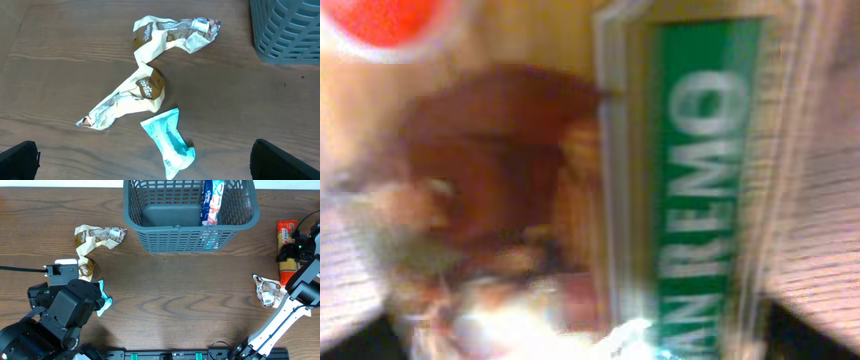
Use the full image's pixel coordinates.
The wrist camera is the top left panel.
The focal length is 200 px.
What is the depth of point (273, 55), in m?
0.397
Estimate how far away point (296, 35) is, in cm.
30.9
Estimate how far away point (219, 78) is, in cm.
45.0
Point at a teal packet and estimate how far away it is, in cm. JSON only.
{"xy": [170, 142], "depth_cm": 38.1}
